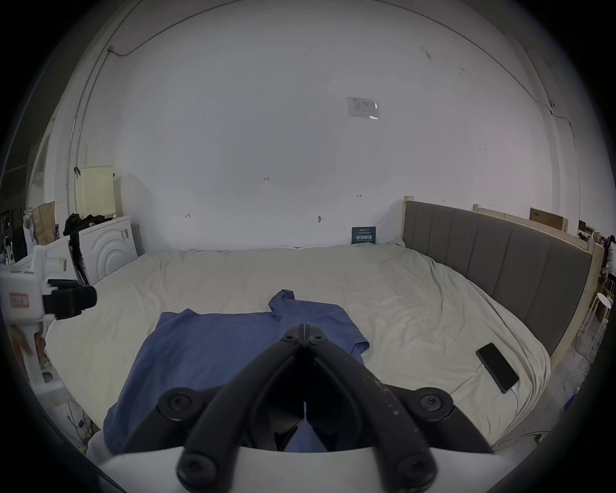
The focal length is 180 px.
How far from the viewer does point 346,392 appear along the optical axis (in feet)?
0.17

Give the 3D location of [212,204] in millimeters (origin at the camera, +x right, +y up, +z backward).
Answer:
(-676, 301, -1149)

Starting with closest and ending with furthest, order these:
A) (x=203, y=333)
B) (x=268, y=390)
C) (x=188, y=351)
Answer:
(x=268, y=390)
(x=188, y=351)
(x=203, y=333)

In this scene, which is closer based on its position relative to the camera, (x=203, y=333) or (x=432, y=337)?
(x=432, y=337)

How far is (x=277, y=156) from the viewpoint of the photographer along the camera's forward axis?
1074mm

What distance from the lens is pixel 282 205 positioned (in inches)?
45.93

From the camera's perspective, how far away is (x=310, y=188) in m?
1.14

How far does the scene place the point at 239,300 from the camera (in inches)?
23.37

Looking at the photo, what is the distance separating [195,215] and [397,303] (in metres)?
1.35

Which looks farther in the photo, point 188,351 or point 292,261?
point 292,261

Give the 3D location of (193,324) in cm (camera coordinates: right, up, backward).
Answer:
(-34.5, -23.3, -44.8)

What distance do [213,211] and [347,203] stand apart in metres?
0.93

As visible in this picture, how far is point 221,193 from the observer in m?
1.13

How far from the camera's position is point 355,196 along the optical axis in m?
1.16

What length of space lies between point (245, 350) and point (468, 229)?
0.86m

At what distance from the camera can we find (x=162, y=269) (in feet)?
2.65

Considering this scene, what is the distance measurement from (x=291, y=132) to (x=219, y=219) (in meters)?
0.77

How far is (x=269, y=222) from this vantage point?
1196 mm

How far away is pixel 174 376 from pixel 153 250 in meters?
1.46

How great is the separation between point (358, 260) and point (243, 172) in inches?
35.93

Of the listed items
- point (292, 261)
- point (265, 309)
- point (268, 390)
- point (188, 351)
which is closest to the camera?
point (268, 390)

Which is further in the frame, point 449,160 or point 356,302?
point 449,160

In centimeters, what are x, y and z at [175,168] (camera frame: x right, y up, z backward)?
(-100.6, 59.1, -105.7)
